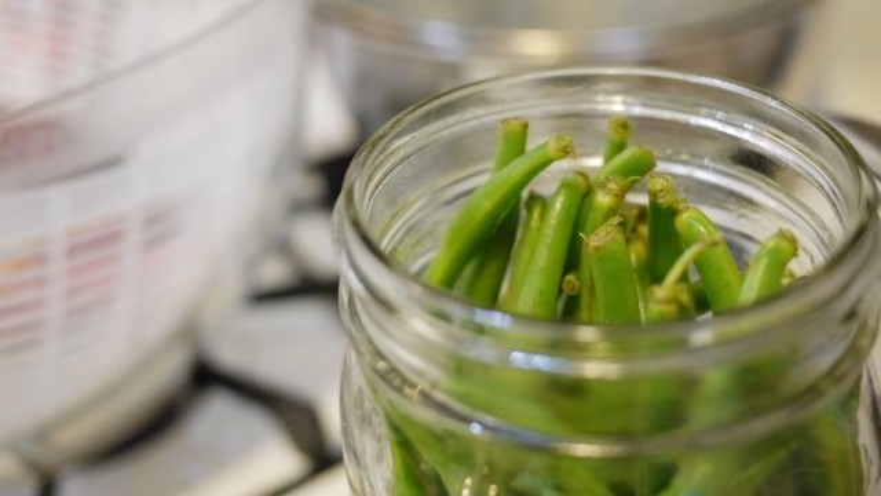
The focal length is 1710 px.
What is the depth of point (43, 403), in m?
0.356
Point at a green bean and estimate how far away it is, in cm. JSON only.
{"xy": [505, 232], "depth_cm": 29.0}
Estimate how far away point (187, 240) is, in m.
0.367
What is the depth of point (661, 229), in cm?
27.8
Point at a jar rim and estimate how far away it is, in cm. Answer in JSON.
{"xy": [636, 331], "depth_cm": 23.7}
